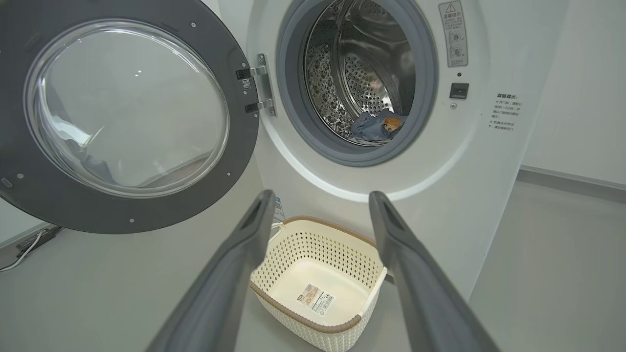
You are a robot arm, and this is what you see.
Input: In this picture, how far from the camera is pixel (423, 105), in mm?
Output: 361
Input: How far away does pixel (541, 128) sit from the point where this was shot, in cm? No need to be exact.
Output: 74
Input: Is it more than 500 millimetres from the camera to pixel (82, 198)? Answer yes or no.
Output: No
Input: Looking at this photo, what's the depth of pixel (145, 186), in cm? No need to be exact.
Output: 39
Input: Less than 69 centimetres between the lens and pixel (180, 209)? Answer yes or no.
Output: Yes
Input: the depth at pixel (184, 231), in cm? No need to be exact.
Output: 81
